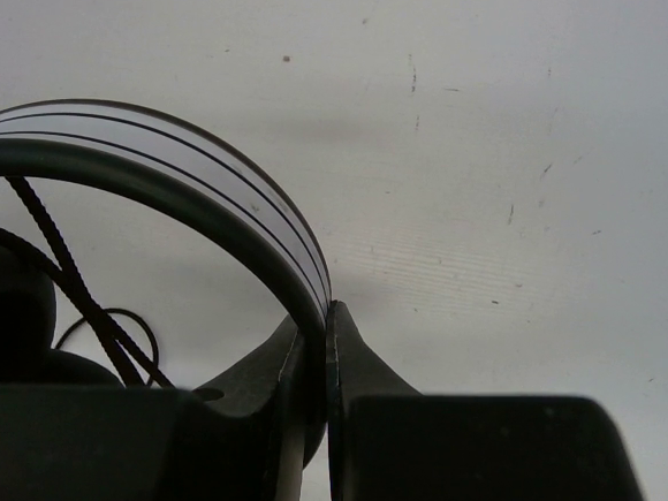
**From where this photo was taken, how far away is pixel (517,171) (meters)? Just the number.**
0.349

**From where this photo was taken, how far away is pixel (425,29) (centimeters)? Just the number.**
37.6

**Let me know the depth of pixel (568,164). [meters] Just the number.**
0.343

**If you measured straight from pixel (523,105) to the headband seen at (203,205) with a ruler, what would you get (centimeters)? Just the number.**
33.4

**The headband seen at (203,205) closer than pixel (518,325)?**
yes

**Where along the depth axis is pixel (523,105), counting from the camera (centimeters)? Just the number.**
35.4

